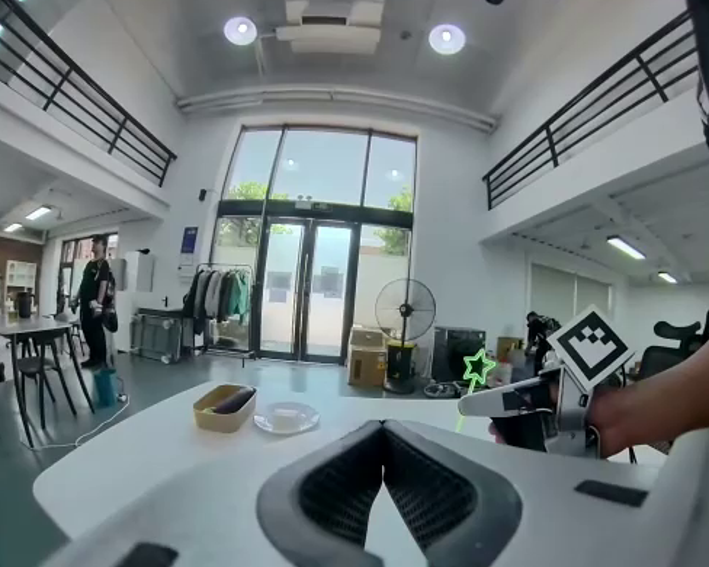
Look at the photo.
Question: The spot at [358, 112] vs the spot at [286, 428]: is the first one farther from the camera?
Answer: yes

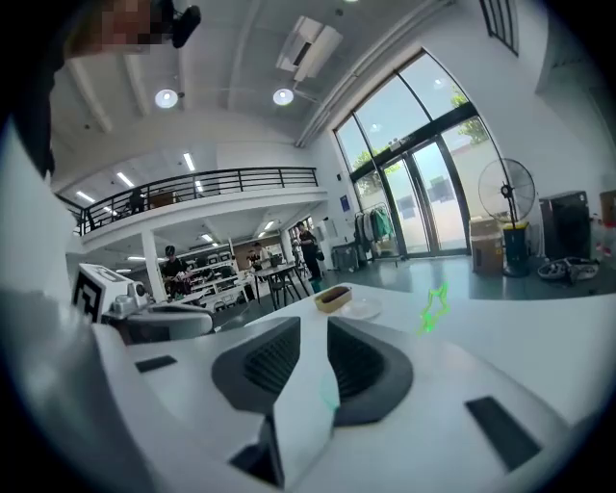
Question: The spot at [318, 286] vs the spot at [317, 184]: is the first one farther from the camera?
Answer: no

